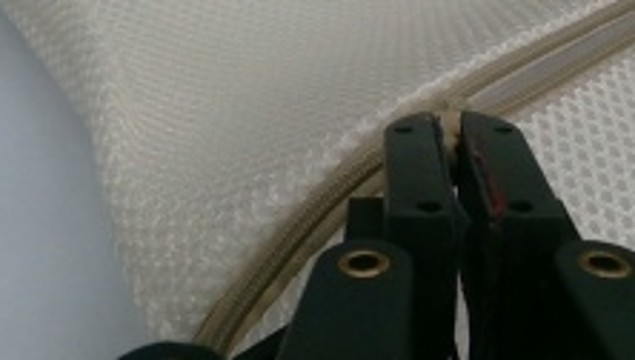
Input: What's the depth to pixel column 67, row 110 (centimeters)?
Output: About 21.6 cm.
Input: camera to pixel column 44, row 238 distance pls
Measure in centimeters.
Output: 19.0 cm or so.
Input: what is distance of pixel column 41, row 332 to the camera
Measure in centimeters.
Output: Depth: 17.5 cm.
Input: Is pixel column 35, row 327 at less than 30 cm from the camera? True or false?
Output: true
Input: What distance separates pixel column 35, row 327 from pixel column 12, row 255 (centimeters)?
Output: Around 2.4 cm, point to point.
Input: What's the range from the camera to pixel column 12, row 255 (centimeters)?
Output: 18.7 cm or so.
